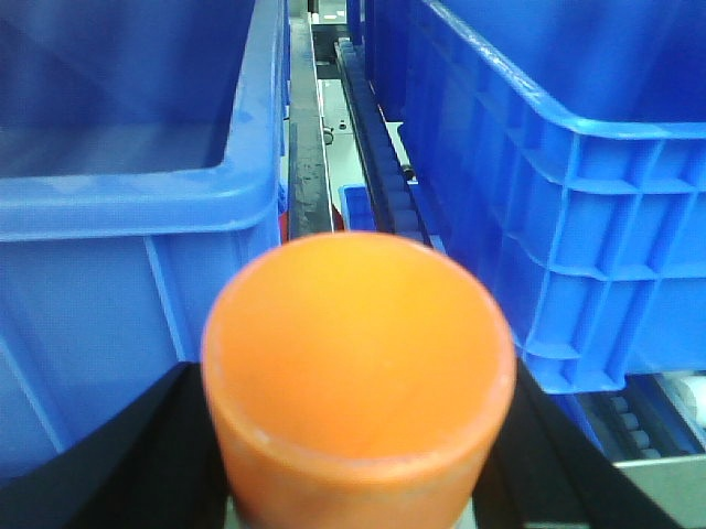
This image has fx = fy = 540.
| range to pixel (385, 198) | 51.9 cm. |
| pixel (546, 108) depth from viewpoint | 25.4 cm. |
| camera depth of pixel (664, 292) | 28.6 cm. |
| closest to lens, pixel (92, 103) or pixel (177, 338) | Pixel (177, 338). |
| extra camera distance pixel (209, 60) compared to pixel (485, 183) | 23.7 cm. |
